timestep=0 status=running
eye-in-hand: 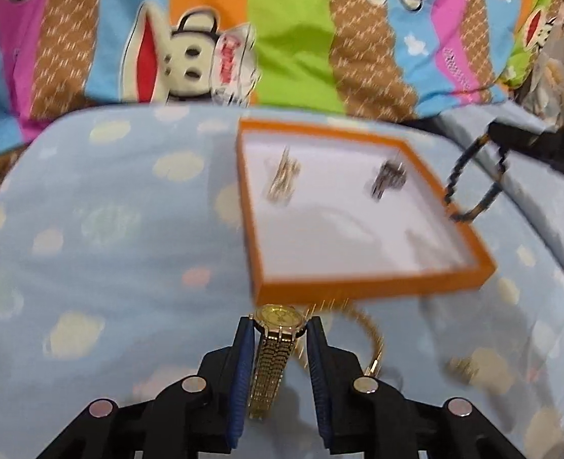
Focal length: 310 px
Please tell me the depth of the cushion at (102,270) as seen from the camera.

19.2 centimetres

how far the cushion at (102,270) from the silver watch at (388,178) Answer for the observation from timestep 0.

28.7 centimetres

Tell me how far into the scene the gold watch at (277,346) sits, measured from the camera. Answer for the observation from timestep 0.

11.0 centimetres

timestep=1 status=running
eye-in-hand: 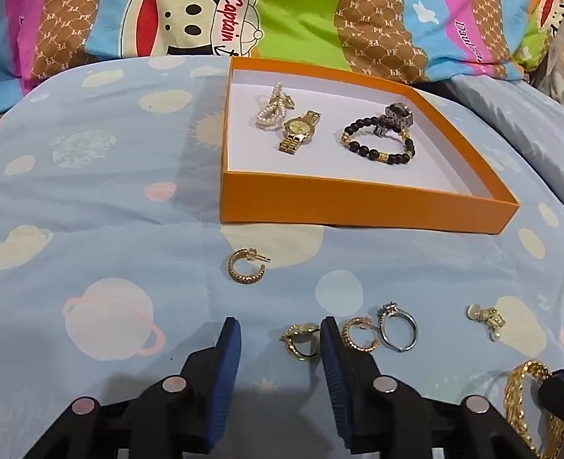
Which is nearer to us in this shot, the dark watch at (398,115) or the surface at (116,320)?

the surface at (116,320)

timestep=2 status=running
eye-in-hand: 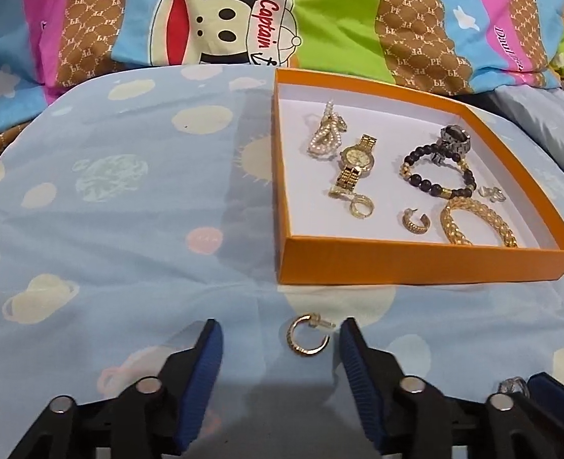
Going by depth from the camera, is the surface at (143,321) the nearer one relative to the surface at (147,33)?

yes

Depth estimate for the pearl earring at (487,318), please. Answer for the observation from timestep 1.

14.7 centimetres

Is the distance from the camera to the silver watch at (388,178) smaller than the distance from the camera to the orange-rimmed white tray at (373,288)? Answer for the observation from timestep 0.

no

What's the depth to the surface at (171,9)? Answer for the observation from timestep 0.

35.3 centimetres

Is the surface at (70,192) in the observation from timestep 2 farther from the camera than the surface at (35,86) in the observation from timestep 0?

no

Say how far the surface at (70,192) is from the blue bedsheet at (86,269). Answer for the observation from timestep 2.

7.0 centimetres

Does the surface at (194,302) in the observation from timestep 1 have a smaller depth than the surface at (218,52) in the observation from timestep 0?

yes

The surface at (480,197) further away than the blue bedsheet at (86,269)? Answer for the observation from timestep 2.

yes

